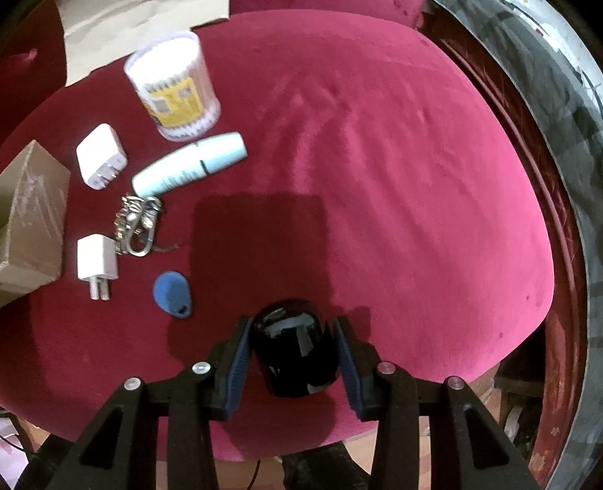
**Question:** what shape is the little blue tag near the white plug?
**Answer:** It's a rounded teardrop shape.

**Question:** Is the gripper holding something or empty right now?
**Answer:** It has a glossy black object between its jaws.

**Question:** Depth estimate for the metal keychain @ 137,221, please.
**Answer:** 14.3cm

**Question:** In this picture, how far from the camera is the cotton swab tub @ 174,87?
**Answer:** 11.8cm

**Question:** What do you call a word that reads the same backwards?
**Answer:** A palindrome

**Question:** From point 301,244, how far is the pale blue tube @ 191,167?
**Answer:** 9.2cm

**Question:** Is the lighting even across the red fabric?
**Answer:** No, the right side is brighter and there are shadows around the middle and left.

